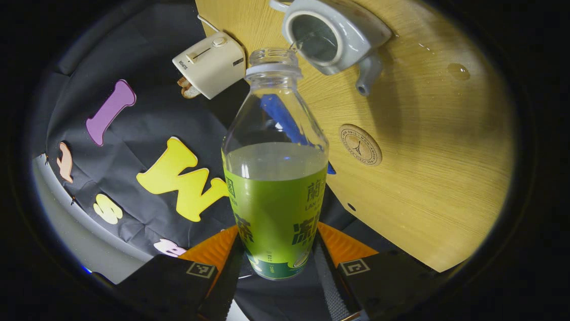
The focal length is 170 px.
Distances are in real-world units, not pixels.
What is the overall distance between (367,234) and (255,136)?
92.7 cm

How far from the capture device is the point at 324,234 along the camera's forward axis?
4.45 inches

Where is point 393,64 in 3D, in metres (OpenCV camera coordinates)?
(0.121, -0.116, 0.113)

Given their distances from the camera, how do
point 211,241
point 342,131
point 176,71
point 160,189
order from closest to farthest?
point 211,241
point 342,131
point 176,71
point 160,189

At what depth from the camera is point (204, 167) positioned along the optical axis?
53.5 centimetres

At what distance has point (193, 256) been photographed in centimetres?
7.2

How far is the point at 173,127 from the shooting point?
0.457 meters

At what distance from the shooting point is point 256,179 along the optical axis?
70mm

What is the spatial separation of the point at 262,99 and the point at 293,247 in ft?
0.329

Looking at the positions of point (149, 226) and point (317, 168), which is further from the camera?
point (149, 226)

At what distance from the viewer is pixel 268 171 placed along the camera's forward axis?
0.226 feet

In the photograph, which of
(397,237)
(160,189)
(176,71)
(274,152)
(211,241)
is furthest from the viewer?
(160,189)

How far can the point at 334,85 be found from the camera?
0.229 meters

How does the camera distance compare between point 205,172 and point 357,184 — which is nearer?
point 357,184

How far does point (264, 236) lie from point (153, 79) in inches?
26.26

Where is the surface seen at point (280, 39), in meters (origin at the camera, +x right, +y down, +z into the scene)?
(-0.003, -0.245, 0.210)

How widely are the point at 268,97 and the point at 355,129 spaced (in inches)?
10.25

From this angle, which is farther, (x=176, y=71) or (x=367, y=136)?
(x=176, y=71)

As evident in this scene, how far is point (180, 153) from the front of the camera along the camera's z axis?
49.4cm

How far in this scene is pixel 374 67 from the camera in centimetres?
10.1

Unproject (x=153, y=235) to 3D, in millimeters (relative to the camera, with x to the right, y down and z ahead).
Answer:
(-709, 481, 555)

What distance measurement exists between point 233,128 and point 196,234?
799 millimetres
